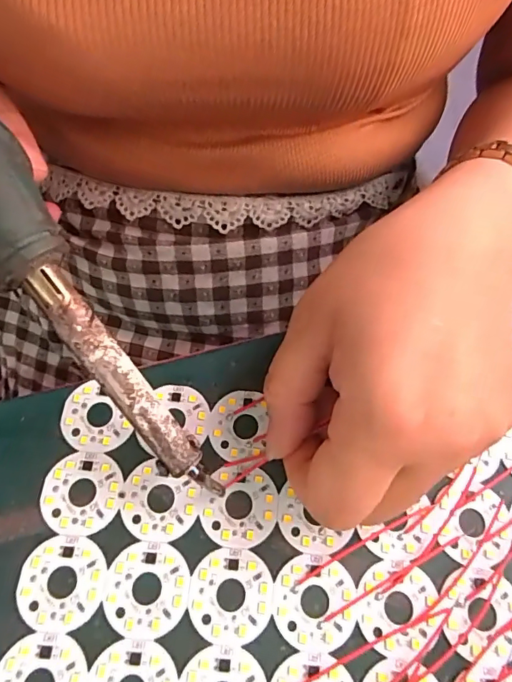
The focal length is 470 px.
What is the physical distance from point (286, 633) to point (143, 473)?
0.257ft

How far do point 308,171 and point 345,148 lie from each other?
0.025m

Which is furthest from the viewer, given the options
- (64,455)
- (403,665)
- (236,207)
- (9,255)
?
(236,207)

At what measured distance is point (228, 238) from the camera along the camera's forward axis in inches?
10.56

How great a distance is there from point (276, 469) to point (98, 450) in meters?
0.073

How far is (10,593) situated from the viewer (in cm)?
17.5

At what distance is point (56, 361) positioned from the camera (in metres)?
0.362

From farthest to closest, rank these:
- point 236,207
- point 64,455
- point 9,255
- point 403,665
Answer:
point 236,207
point 64,455
point 403,665
point 9,255

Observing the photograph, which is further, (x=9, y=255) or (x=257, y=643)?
(x=257, y=643)

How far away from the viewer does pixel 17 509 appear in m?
0.186

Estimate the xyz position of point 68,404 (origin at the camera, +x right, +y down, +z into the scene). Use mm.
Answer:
(-79, 26, 201)

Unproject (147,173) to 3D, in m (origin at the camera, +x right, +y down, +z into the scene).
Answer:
(-0.059, -0.092, 0.252)

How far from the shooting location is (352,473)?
0.143 meters

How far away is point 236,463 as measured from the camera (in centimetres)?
19.3

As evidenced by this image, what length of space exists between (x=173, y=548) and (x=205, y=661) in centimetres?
3.8

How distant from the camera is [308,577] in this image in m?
0.178

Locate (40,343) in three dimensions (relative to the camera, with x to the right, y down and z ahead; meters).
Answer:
(-0.166, 0.001, 0.364)

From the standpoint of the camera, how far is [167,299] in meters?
0.280

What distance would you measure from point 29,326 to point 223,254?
0.188m

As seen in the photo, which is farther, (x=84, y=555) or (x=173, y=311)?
(x=173, y=311)

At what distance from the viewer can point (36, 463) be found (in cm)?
19.3

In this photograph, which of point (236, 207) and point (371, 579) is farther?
point (236, 207)

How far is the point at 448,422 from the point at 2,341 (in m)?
0.345
